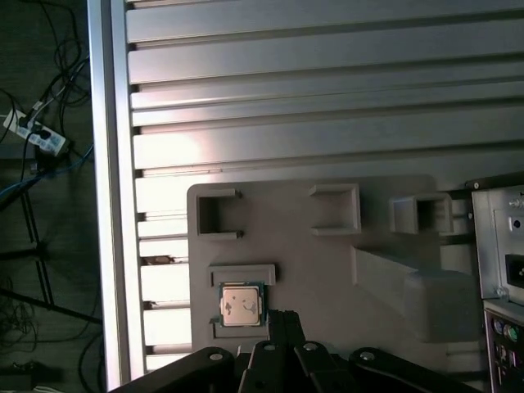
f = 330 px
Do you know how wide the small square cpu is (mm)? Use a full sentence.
The estimated width of the small square cpu is 37 mm.
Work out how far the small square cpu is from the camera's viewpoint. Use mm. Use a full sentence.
From the viewpoint of this photo, the small square cpu is 267 mm away.
